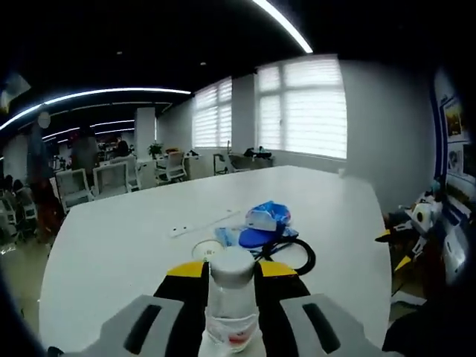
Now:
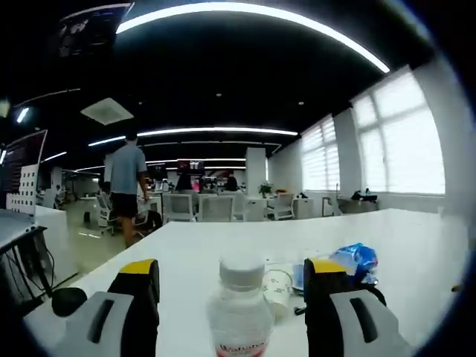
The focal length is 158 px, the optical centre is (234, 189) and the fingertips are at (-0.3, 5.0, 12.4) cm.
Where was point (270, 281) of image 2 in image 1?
[208, 252]
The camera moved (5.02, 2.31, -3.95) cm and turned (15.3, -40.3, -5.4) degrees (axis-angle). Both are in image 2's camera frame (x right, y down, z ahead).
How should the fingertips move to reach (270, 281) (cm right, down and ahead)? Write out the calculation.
Same point in image 1: (208, 252)
Lens distortion: too large to triangulate
Estimated depth ≈ 24.7 cm
Right of the camera ≈ 6.5 cm
Down from the camera ≈ 16.8 cm
From the fingertips = (right, down, depth) - fingertips = (6.5, 16.8, 24.7) - (-0.3, 5.0, 12.4) = (6.8, 11.8, 12.3) cm
Would the fingertips close on that exact spot? no
